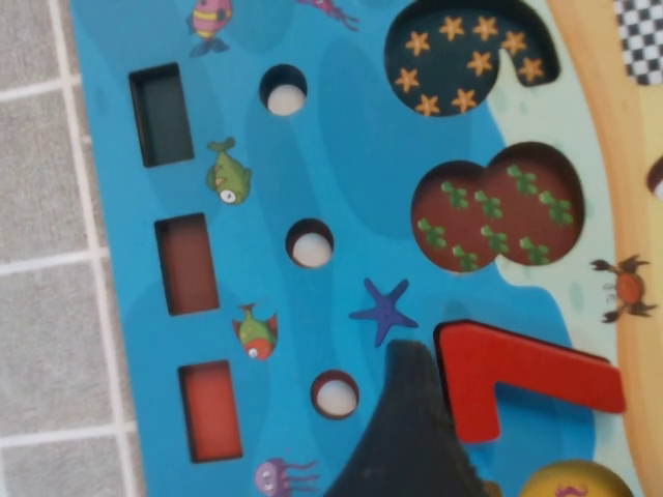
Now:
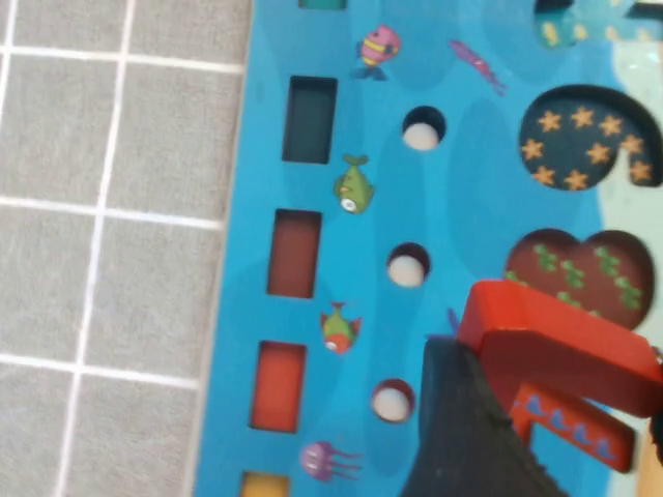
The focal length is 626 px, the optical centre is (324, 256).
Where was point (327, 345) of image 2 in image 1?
[249, 353]
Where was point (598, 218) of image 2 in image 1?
[497, 136]
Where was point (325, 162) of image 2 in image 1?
[191, 156]
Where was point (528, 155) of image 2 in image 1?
[405, 87]
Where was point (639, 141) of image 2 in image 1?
[521, 35]
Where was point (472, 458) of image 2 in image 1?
on the gripper
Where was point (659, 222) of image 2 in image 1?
[564, 119]
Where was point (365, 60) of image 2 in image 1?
[200, 34]
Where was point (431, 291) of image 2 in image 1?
[342, 265]
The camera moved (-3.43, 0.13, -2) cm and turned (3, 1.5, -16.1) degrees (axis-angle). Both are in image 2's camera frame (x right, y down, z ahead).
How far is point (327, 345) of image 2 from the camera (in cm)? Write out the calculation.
In image 1: (249, 353)
Lens distortion: small
Without the rotation = (249, 353) rotated by (-3, -1.5, 16.1) degrees = (203, 360)
Parallax in x = 203 - 327 = -124 px
Pixels from centre = 203 - 324 = -121 px
Depth = (focal length * move right - pixels from centre * move ahead) / parallax = (626 * (-3.43) - (-121) * (-2)) / (-124) = (-2147.18 - 242) / (-124) = -2389.18 / (-124) = 19.3 cm
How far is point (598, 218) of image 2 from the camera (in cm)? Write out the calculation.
In image 1: (497, 136)
Lens distortion: small
Without the rotation = (497, 136) rotated by (-3, -1.5, 16.1) degrees = (500, 219)
Parallax in x = 500 - 598 = -98 px
Pixels from centre = 500 - 324 = 176 px
Depth = (focal length * move right - pixels from centre * move ahead) / parallax = (626 * (-3.43) - 176 * (-2)) / (-98) = (-2147.18 - (-352)) / (-98) = -1795.18 / (-98) = 18.3 cm
